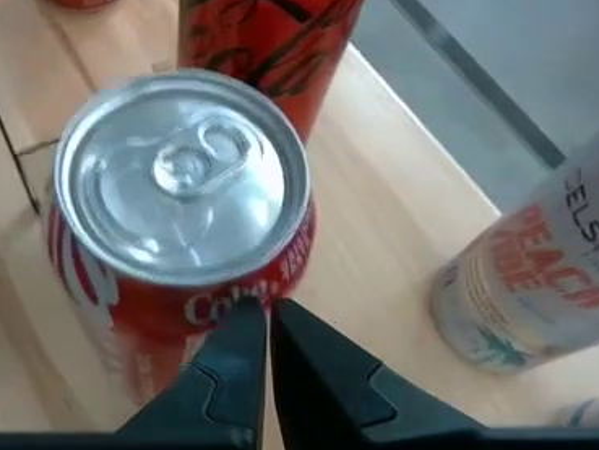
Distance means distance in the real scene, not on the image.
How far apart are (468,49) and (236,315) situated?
1.85 m

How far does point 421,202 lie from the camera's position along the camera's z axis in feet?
0.91

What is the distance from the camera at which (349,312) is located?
239mm

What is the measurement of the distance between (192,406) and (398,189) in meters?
0.23

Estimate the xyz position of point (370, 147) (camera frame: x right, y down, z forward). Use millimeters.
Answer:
(37, -41, 288)

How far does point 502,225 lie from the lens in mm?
204

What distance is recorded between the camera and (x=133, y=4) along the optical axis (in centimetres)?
36.2

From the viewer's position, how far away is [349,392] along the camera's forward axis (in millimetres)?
68

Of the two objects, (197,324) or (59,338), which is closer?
(197,324)

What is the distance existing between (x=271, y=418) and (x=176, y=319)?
0.12 meters

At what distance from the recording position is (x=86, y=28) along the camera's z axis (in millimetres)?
342

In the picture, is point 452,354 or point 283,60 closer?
point 283,60

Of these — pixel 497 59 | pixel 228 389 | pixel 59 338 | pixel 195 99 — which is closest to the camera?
pixel 228 389

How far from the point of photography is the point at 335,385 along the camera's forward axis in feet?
0.23

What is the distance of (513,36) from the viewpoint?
6.063 ft

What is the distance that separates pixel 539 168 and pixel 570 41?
594 mm

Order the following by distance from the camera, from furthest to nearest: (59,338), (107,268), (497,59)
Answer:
(497,59)
(59,338)
(107,268)

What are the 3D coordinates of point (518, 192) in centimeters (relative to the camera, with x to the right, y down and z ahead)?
(58.3, -8.6, 151.5)

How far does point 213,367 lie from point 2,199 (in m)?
0.25

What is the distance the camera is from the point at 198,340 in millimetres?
111

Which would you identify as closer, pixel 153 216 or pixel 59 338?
pixel 153 216

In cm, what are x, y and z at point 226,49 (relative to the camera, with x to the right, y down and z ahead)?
(-2.5, -6.0, 17.9)

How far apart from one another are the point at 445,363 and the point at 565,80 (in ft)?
5.92
